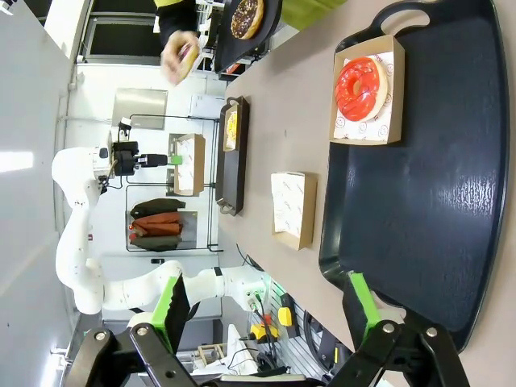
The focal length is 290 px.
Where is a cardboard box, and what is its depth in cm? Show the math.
Position in the image: (300, 241)
Opposite edges: (294, 172), (294, 248)
Span in pixels = 248 − 172 = 76 px
Actual span ≈ 15.6 cm
Depth = focal length × actual span ÷ span in pixels = 290 × 15.6 ÷ 76 = 59.5 cm
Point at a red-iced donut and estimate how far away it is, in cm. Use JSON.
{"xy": [363, 86], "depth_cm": 35.5}
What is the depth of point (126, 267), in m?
4.251
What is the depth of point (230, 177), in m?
1.055
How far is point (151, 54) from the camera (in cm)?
435.5
